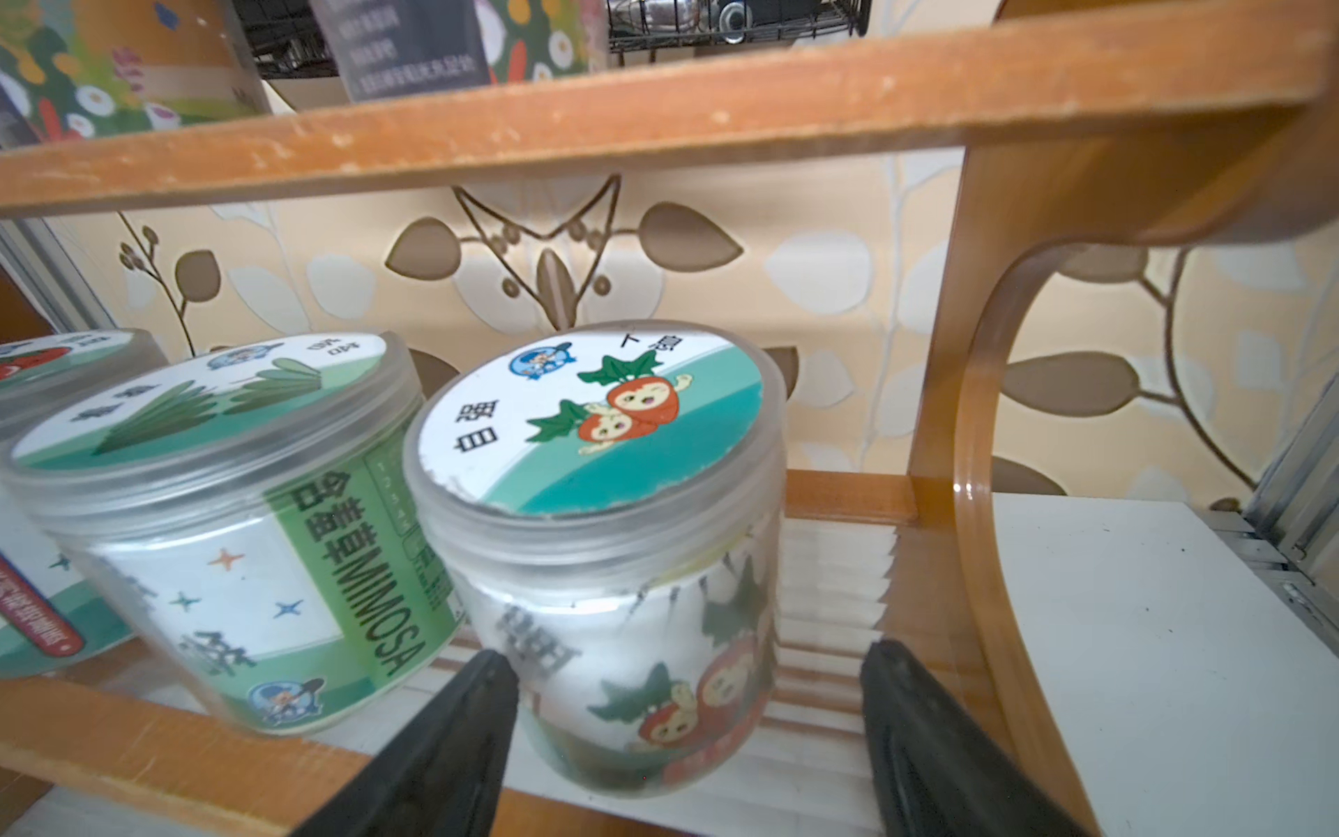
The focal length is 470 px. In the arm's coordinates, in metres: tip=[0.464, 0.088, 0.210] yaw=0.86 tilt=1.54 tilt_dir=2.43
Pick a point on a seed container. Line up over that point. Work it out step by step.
Seed container: at (600, 450)
Where the gripper would land: (683, 676)
Offset right in the image ≈ -0.012 m
Offset up in the image ≈ 0.016 m
Image right, in the arm's axes = (cos(yaw), sin(yaw)) = (cos(0.86), sin(0.86)) = (0.652, 0.758)
Image up, in the arm's axes = (-sin(yaw), cos(yaw)) = (-0.758, 0.652)
Move = offset right * image right + offset up * image up = -0.012 * (0.652, 0.758) + 0.016 * (-0.758, 0.652) = (-0.020, 0.001) m
Target = tip + move = (0.464, 0.088) + (-0.020, 0.001) = (0.444, 0.089) m
Length of the move = sqrt((-0.020)^2 + 0.001^2) = 0.02002 m
Lined up to begin with (within 0.02 m)? 0.02002 >= 0.02, so no
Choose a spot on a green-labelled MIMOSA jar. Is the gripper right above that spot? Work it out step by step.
Green-labelled MIMOSA jar: at (240, 508)
Where the gripper would land: (683, 676)
Offset right in the image ≈ -0.096 m
Offset up in the image ≈ 0.021 m
Image right, in the arm's axes = (cos(yaw), sin(yaw)) = (cos(0.86), sin(0.86)) = (0.652, 0.758)
Image up, in the arm's axes = (-sin(yaw), cos(yaw)) = (-0.758, 0.652)
Move = offset right * image right + offset up * image up = -0.096 * (0.652, 0.758) + 0.021 * (-0.758, 0.652) = (-0.079, -0.059) m
Target = tip + move = (0.464, 0.088) + (-0.079, -0.059) = (0.385, 0.029) m
Length of the move = sqrt((-0.079)^2 + (-0.059)^2) = 0.099 m
Lined up (within 0.02 m)? 0.099 >= 0.02, so no
